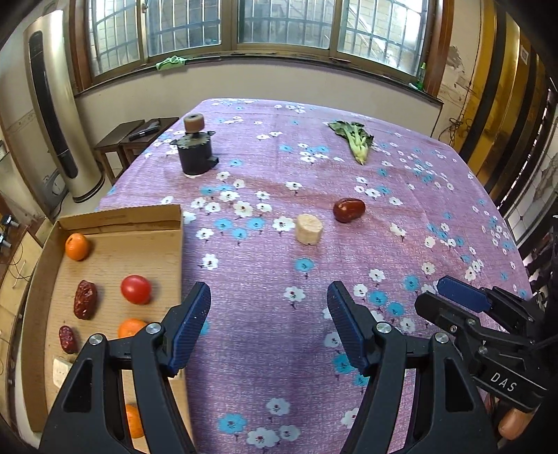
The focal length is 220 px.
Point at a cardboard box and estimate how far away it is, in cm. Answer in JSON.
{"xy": [140, 240], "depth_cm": 23.6}
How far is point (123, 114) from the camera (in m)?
1.195
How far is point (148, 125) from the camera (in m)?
1.117
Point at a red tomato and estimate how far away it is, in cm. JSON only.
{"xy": [134, 287], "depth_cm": 17.3}
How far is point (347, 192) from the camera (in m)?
0.320
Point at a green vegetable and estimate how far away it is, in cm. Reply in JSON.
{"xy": [353, 131], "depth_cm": 44.2}
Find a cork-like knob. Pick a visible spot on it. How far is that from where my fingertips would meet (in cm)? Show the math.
Where the fingertips would meet: at (267, 285), depth ≈ 13.1 cm
Cork-like knob: at (309, 227), depth ≈ 24.3 cm
Forward = object depth - fingertip depth = 24.3 - 13.1 = 11.2 cm
Right of the fingertips ≈ 4.7 cm
Down from the fingertips ≈ -3.6 cm
Total distance = √(forward² + right² + down²) = √(11.2² + 4.7² + (-3.6)²) = 12.7 cm
